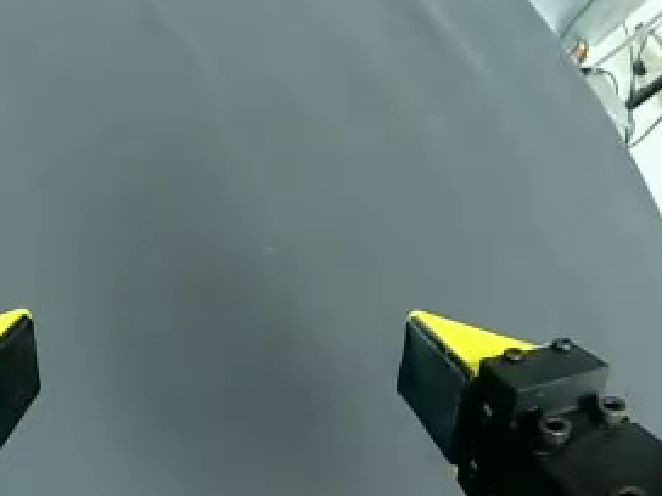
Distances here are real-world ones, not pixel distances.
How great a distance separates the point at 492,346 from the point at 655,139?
1.790 m

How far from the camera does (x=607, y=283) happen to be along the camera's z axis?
1.453 ft

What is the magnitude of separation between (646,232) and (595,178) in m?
0.090

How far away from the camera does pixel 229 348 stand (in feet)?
1.137

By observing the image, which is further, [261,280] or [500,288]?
[500,288]

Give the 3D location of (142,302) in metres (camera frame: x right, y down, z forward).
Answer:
(-0.126, 0.041, 0.336)

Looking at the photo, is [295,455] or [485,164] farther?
[485,164]

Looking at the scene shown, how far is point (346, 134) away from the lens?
0.400 meters

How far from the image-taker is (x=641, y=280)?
0.456m

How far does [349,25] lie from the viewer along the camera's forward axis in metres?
0.422

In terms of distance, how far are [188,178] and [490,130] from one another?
0.265 m

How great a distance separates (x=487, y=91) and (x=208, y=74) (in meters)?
0.254

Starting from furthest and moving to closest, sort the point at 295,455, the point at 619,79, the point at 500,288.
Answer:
1. the point at 619,79
2. the point at 500,288
3. the point at 295,455

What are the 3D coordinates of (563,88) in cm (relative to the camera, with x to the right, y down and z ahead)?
(24.6, -14.6, 47.5)

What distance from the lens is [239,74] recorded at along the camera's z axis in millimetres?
386

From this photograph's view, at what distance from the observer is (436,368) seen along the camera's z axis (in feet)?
0.358

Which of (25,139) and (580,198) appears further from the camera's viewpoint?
(580,198)

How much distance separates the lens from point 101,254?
334mm

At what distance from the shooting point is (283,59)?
39.8 centimetres

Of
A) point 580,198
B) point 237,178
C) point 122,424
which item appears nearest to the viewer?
point 122,424

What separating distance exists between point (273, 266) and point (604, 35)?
833 mm

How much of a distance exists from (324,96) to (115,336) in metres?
0.245

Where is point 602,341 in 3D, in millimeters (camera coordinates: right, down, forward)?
(254, 99, 430)
